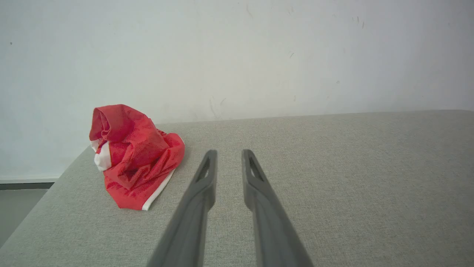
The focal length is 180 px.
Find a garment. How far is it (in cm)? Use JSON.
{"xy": [133, 157], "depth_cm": 24.4}
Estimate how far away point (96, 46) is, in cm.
46.5
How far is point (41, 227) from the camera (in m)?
0.251
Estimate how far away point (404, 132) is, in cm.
36.1
